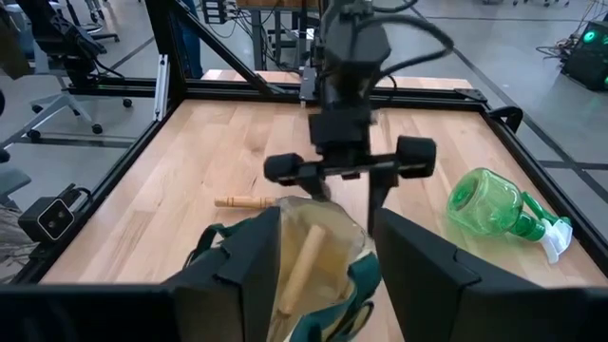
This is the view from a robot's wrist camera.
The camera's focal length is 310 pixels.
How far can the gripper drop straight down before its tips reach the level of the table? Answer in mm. 264 mm.
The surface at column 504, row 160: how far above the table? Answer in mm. 0 mm.
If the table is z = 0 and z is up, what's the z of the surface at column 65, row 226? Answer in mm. 18 mm.
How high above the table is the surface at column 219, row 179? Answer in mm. 0 mm.
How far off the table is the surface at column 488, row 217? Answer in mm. 42 mm.
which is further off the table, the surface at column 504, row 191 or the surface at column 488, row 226 The surface at column 504, row 191.
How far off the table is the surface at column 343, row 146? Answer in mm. 159 mm.
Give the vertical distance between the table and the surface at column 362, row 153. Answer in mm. 149 mm.
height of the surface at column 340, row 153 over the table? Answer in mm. 150 mm.
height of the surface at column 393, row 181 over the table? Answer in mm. 129 mm.
